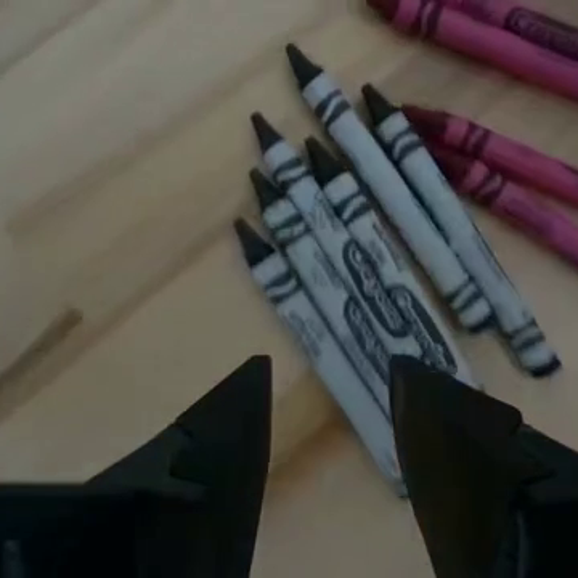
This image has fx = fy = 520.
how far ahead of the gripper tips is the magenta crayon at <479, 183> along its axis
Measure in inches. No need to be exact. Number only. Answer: 2
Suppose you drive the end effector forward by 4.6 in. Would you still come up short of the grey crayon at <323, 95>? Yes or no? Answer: No.
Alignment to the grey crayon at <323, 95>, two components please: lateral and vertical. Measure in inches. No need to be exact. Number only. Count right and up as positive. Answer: (0, 2)
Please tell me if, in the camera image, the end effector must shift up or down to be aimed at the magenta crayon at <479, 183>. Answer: up
